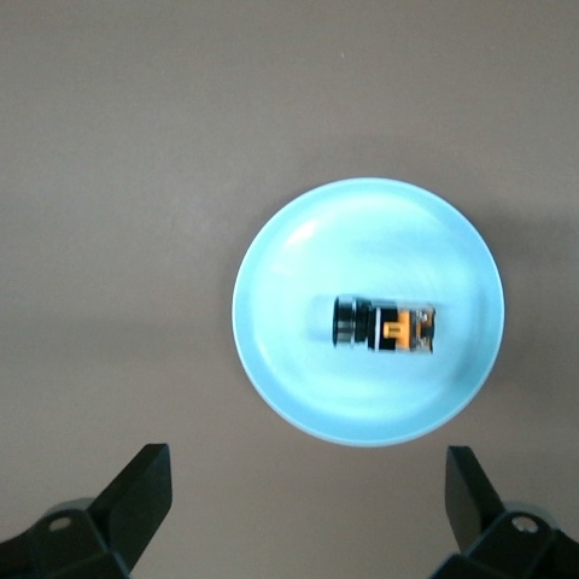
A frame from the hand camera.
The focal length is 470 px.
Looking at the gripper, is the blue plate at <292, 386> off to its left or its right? Left.
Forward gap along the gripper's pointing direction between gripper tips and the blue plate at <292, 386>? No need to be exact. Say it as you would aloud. Seventeen centimetres.
